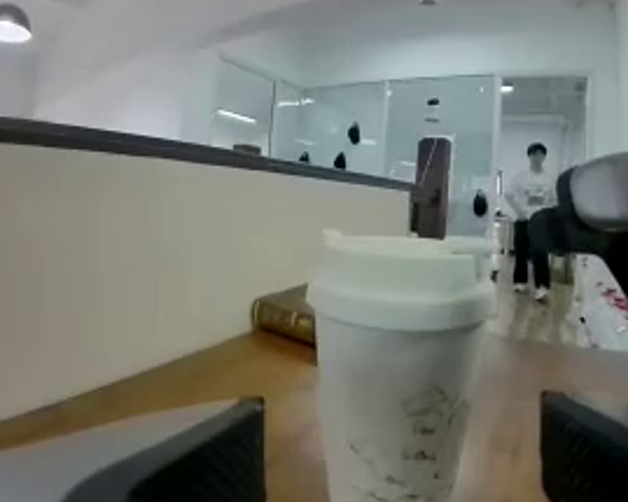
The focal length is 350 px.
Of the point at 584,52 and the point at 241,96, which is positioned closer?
the point at 584,52

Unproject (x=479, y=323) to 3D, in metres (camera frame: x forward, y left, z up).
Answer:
(0.132, -0.067, -0.031)

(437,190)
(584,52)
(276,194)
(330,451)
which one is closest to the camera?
(330,451)

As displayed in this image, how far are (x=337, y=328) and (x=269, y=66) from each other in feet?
14.11

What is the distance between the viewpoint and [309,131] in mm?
4398

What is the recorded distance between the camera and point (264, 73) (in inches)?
149.77

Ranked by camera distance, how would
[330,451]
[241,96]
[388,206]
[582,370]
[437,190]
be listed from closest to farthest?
[330,451] → [582,370] → [388,206] → [437,190] → [241,96]

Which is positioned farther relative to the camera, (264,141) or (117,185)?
(264,141)

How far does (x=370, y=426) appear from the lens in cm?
14.3

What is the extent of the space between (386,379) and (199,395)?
31.8 centimetres

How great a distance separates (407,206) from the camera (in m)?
1.12

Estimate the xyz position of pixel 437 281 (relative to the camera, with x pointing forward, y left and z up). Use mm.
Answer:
(126, -46, -12)

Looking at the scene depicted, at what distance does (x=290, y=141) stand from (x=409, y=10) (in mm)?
2098

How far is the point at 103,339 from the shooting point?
39.8cm

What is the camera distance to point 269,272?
61.9 cm

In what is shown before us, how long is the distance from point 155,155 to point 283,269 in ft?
0.98

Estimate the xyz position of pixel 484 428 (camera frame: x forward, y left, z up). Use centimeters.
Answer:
(29.5, -15.5, -17.7)

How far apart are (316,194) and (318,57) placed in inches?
161.88

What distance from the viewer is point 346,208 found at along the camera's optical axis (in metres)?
0.81

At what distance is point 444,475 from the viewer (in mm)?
146

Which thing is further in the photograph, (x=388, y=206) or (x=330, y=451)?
(x=388, y=206)

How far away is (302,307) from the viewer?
0.56 meters

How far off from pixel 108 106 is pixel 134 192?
14.103 ft
